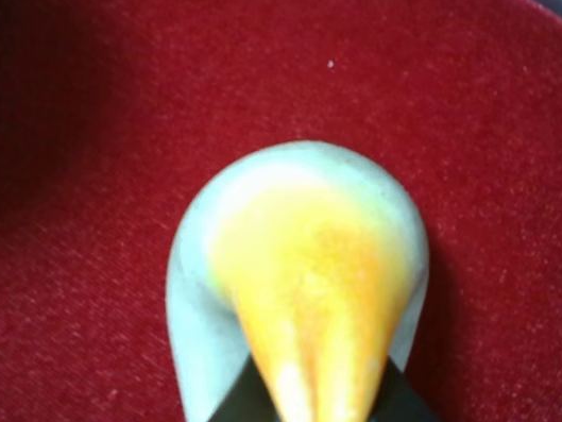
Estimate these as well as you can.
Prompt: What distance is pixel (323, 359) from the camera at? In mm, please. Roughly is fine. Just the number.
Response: 87

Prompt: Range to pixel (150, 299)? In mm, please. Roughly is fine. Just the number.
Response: 141

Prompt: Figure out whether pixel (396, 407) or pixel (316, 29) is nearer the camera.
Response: pixel (396, 407)

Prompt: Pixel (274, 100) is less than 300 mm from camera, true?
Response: yep

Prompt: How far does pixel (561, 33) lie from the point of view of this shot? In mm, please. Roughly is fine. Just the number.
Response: 142

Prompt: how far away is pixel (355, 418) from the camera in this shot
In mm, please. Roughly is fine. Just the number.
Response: 82

